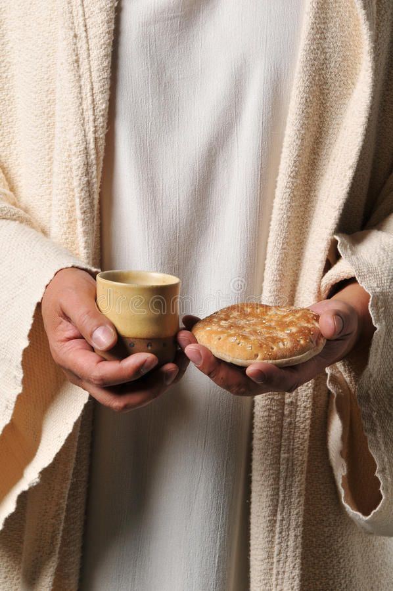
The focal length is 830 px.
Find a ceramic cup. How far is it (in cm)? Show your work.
Position in the image: (140, 312)
Edges: (121, 270), (163, 363)
Apparent span = sqrt((163 - 121)^2 + (363 - 270)^2) = 102 px
True span ≈ 8.9 cm
Depth = focal length * true span / apparent span = 830 * 8.9 / 102 = 72.4 cm
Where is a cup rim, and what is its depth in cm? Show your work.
Position in the image: (138, 284)
Edges: (96, 274), (180, 281)
Apparent span = sqrt((180 - 96)^2 + (281 - 274)^2) = 84 px
True span ≈ 7.4 cm
Depth = focal length * true span / apparent span = 830 * 7.4 / 84 = 73.1 cm
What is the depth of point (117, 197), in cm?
86.9
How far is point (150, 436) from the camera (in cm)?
86.8
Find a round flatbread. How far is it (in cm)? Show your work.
Position in the image: (261, 333)
Edges: (191, 331), (325, 339)
Apparent span = sqrt((325 - 191)^2 + (339 - 331)^2) = 134 px
True span ≈ 12.2 cm
Depth = focal length * true span / apparent span = 830 * 12.2 / 134 = 75.6 cm
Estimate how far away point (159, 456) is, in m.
0.87
